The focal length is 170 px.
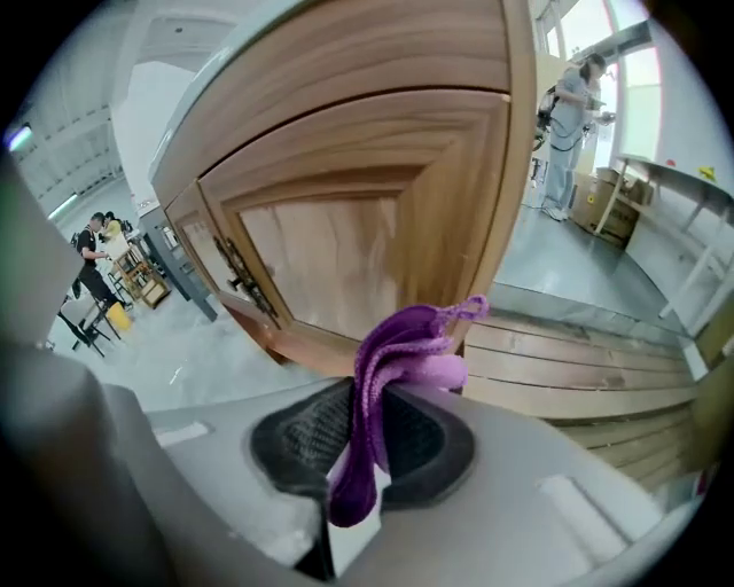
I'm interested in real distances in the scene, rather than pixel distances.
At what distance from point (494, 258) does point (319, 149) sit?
0.138 m

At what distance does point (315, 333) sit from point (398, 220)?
224 mm

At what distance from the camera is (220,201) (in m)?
0.149

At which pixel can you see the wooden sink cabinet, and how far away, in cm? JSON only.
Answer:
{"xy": [343, 228], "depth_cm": 13.4}

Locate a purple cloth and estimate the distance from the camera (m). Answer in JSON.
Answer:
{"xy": [401, 354], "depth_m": 0.101}

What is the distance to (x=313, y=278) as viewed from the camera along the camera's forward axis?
19.1 centimetres

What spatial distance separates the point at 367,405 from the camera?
0.094 metres

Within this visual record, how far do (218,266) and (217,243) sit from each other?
0.126 metres

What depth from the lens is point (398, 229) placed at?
116mm

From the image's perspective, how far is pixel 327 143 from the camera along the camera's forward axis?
0.092 meters

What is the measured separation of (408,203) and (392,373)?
10.5cm

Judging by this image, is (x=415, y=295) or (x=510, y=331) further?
(x=510, y=331)

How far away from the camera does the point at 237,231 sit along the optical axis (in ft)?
0.581

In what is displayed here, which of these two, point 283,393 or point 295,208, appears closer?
point 283,393

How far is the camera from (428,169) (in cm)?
8.3

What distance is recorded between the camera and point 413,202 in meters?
0.100

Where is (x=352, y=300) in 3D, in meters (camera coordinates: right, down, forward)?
(-0.015, 0.009, 0.188)

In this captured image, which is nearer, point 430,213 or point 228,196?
point 430,213

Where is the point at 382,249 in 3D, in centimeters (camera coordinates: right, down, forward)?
(1.3, -3.4, 13.2)
